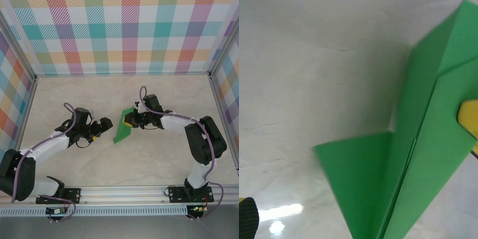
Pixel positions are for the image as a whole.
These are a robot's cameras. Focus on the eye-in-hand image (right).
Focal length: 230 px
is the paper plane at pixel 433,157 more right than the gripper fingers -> yes
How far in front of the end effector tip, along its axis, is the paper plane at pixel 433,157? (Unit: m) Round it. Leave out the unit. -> 0.06
